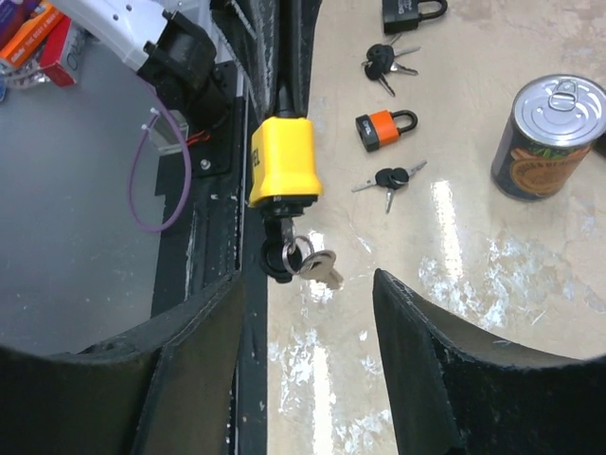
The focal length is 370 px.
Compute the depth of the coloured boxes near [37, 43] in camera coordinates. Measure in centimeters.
64 centimeters
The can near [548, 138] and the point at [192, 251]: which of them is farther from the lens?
The point at [192, 251]
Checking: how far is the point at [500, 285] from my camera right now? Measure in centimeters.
37 centimeters
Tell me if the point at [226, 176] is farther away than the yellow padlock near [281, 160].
Yes
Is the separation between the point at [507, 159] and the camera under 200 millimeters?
No
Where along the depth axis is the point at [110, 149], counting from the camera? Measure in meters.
0.58 meters
